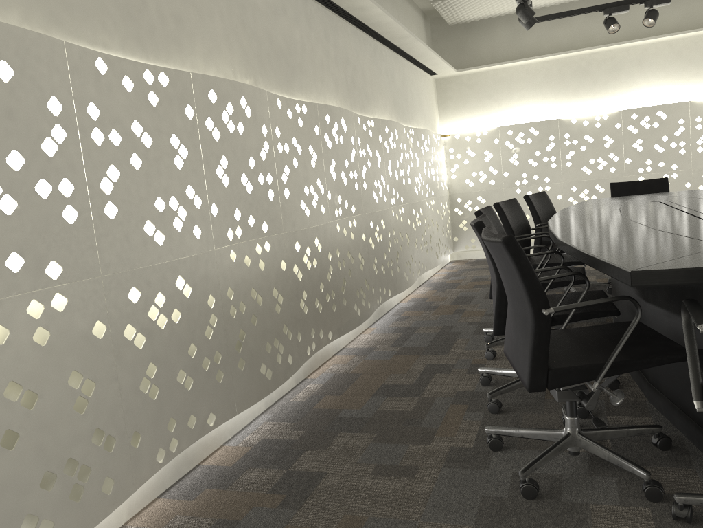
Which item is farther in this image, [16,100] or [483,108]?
[483,108]

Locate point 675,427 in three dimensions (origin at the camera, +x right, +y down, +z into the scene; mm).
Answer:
(1112, 561, 2087)

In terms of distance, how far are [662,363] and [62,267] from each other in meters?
1.64

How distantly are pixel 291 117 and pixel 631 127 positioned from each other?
176 inches

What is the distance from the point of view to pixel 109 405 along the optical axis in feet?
5.69

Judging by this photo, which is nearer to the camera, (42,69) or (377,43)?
(42,69)

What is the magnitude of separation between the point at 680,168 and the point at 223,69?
5.06 m

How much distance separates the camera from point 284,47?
10.2ft

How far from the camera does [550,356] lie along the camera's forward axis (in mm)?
1796

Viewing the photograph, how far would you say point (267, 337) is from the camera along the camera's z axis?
2622 millimetres

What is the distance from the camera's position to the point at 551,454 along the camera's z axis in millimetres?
1829

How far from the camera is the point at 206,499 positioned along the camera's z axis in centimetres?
194

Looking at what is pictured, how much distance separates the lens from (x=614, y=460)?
176 centimetres

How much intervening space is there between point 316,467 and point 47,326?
1.00 m

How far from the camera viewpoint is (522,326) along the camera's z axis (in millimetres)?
1767

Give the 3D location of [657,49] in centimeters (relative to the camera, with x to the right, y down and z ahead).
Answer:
(300, -210, 597)

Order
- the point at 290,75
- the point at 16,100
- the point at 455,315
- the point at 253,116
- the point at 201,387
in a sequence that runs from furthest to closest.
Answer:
1. the point at 455,315
2. the point at 290,75
3. the point at 253,116
4. the point at 201,387
5. the point at 16,100

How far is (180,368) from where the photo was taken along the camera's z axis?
206cm

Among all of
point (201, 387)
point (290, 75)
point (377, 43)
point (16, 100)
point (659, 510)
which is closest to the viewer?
point (16, 100)

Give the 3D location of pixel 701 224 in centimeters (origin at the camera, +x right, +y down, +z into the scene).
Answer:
(131, -15, 228)

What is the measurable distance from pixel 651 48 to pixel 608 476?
5.45 m

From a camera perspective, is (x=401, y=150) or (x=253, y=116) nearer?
(x=253, y=116)

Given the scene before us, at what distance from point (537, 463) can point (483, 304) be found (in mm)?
2655
